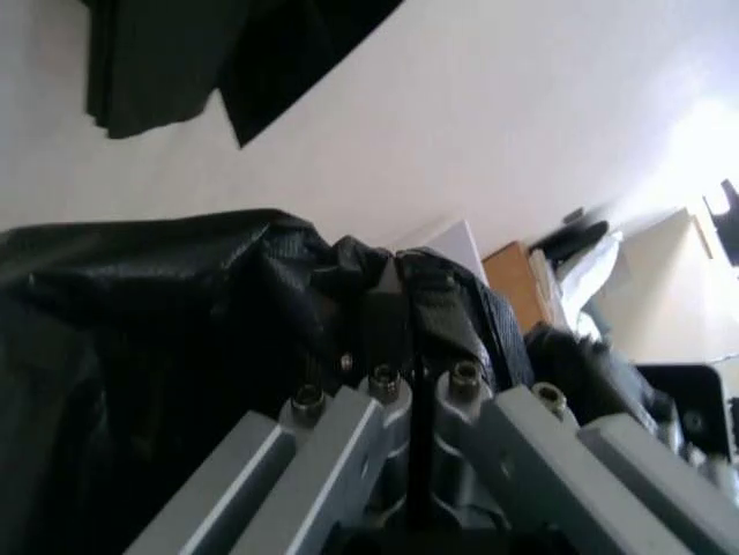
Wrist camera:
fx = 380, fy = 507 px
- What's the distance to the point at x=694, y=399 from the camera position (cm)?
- 19.5 centimeters.
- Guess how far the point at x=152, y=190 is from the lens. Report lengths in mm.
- 467 millimeters.
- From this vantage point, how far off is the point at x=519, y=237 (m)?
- 1.703 meters.
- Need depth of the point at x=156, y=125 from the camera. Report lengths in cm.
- 28.4 centimeters.
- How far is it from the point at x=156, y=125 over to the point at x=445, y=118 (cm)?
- 44.3 centimeters.
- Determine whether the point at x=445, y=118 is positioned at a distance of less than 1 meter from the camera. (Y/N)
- Y.
